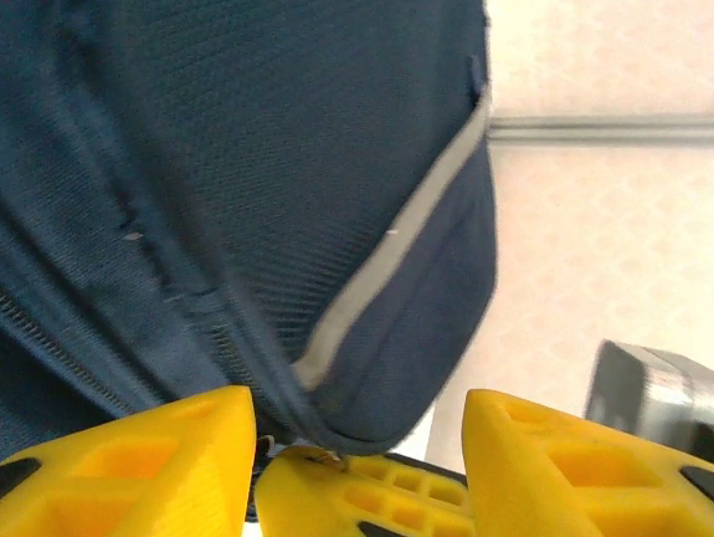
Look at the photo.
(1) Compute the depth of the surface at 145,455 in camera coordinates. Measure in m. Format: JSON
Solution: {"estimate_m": 0.073}
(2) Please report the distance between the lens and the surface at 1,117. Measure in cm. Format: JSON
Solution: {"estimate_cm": 8.1}
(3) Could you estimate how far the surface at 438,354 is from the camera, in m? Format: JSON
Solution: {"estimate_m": 0.174}
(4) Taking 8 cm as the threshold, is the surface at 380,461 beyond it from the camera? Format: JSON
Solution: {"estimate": true}
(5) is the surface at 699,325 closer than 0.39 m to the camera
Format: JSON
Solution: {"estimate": false}
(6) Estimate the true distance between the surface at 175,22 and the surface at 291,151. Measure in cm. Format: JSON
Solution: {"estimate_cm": 3.8}
